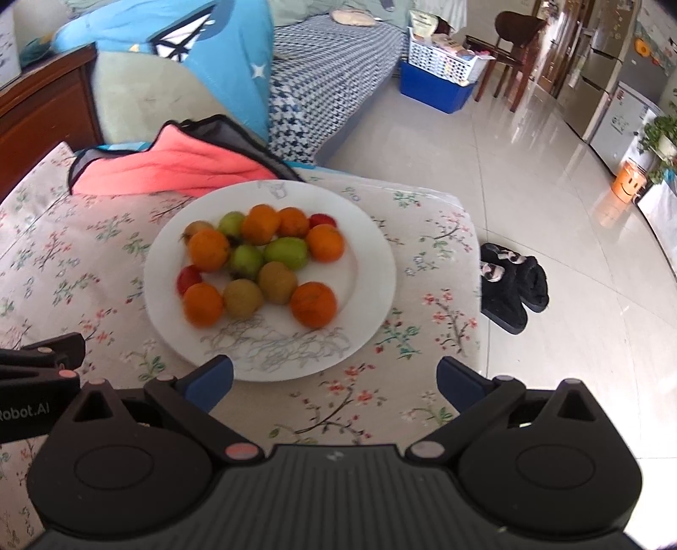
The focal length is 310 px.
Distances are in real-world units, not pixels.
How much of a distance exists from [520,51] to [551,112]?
1062 mm

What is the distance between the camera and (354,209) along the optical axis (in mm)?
294

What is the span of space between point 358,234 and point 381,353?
4.29 inches

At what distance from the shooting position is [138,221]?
280 mm

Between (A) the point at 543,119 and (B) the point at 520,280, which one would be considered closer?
(B) the point at 520,280

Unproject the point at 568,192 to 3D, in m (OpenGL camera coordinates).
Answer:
(1.123, 0.441, -1.153)

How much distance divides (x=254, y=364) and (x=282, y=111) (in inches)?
14.39

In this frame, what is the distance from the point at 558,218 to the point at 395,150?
2.290ft

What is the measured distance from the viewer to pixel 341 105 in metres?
0.712

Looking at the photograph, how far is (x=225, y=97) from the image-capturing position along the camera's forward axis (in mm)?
318

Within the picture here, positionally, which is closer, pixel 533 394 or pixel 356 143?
pixel 533 394

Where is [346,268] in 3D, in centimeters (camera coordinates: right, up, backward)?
(1.1, 1.4, -26.0)

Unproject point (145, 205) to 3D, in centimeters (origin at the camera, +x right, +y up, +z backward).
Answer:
(-20.5, 8.7, -29.4)

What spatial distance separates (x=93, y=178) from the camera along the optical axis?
0.280m

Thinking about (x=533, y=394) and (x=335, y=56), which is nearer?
(x=533, y=394)

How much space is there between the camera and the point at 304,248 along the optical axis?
241mm

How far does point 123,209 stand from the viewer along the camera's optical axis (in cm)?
28.9

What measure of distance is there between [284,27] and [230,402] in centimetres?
123.7

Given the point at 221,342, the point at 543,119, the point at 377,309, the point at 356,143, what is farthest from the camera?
the point at 543,119

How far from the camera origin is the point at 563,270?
0.807 metres

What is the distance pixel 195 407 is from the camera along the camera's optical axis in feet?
0.234

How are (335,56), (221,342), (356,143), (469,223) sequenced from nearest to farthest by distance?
(221,342), (469,223), (335,56), (356,143)

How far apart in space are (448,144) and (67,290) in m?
1.336
